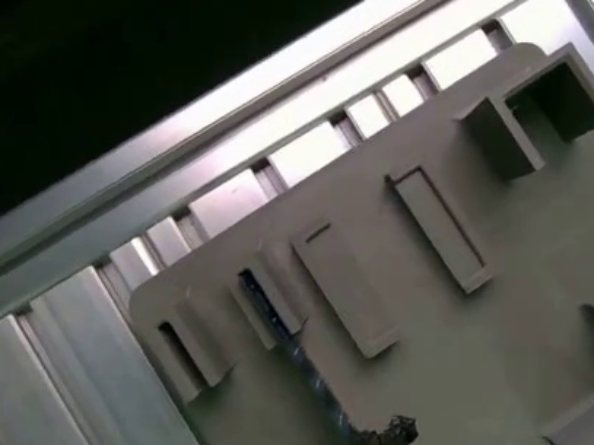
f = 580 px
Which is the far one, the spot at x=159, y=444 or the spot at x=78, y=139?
The spot at x=78, y=139
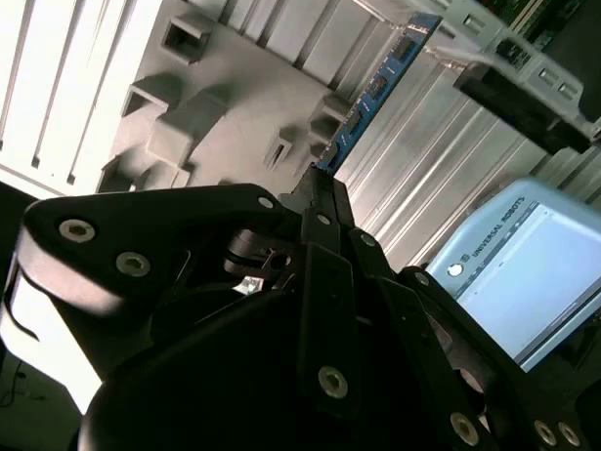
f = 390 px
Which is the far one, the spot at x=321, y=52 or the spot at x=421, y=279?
The spot at x=321, y=52
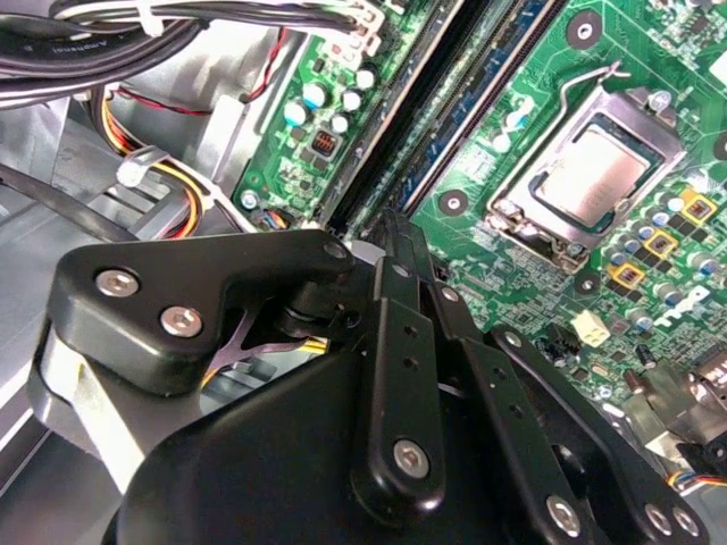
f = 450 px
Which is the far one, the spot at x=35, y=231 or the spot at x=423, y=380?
The spot at x=35, y=231
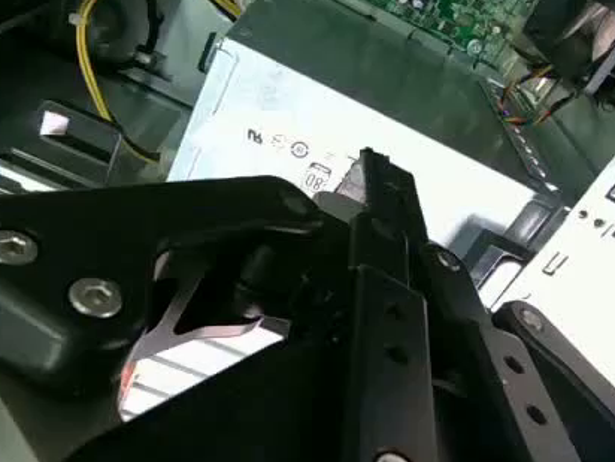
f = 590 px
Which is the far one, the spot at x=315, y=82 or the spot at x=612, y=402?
The spot at x=315, y=82
